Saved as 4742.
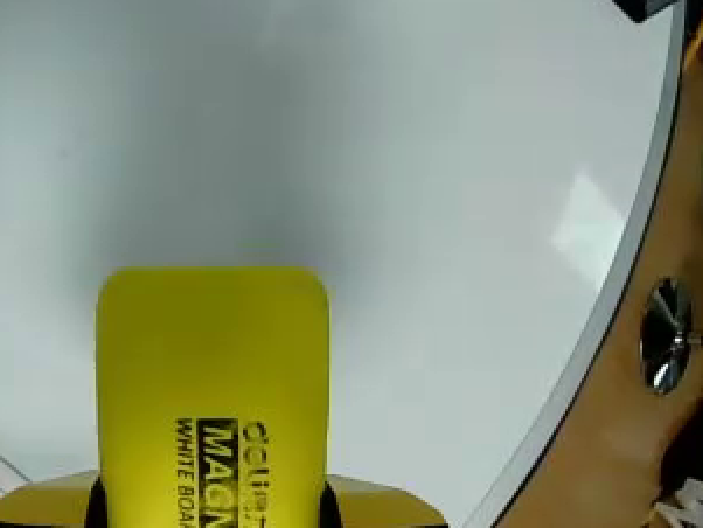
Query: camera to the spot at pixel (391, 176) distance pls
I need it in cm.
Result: 22.2 cm.
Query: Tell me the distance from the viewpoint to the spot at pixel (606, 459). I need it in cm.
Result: 27.3 cm.
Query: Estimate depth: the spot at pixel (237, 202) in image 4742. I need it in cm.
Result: 19.7 cm.
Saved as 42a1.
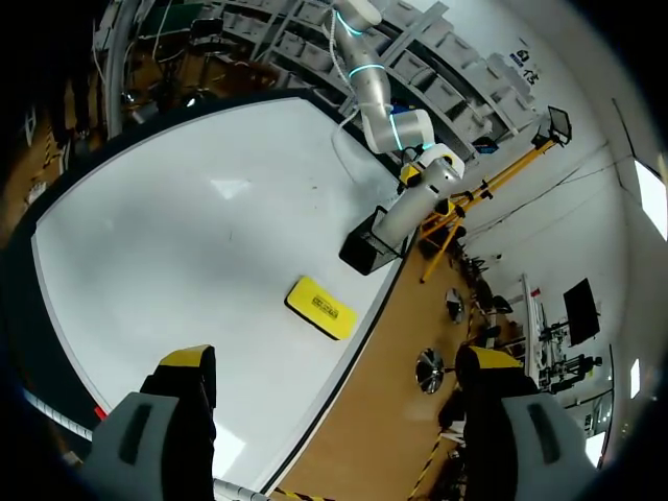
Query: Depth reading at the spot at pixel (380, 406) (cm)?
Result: 112.8 cm.
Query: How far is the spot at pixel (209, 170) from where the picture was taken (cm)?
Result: 33.6 cm.
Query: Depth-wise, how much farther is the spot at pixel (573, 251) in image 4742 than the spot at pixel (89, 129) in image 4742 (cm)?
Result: 8.1 cm.
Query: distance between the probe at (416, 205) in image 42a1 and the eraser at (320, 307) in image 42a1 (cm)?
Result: 20.5 cm.
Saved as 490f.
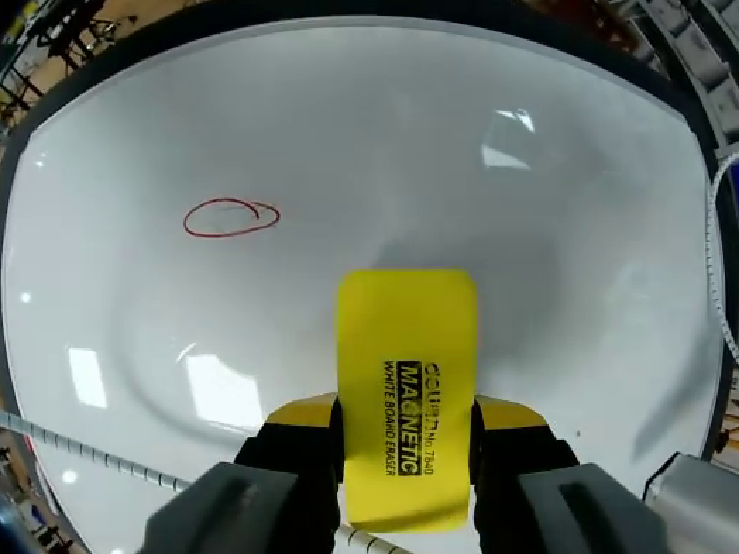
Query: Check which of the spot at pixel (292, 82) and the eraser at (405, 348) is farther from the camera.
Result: The spot at pixel (292, 82).
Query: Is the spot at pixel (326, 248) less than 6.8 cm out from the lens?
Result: No.
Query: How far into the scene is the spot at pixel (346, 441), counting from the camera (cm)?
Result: 9.3 cm.
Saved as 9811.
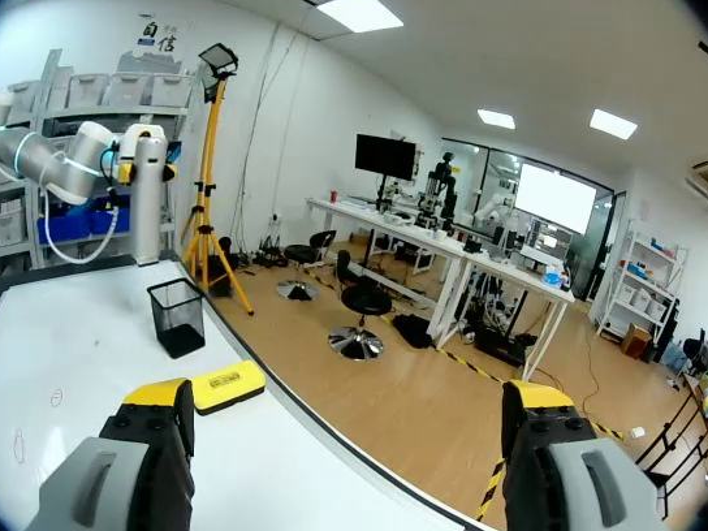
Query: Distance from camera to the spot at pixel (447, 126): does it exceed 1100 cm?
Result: No.
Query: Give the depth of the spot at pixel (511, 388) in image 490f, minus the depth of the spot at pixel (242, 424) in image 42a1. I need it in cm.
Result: -5.9 cm.
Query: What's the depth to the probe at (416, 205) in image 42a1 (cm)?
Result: 29.2 cm.
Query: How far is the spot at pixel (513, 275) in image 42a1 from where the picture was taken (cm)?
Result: 235.4 cm.
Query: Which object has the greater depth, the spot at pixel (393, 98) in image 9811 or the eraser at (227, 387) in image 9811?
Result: The spot at pixel (393, 98) in image 9811.
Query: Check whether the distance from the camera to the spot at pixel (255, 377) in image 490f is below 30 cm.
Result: Yes.
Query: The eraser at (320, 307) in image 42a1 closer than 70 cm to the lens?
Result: Yes.
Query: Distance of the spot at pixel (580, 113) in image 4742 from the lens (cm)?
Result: 27.2 cm.
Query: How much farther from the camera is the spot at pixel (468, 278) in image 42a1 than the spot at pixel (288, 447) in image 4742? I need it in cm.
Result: 230.8 cm.
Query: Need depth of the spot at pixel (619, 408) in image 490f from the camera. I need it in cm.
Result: 14.8 cm.
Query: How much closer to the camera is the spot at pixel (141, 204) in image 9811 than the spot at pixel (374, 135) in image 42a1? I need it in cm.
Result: 16.6 cm.
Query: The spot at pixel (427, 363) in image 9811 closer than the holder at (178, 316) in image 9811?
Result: No.
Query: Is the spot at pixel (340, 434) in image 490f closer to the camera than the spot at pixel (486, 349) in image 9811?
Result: Yes.
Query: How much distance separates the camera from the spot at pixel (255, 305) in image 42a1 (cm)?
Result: 29.3 cm.
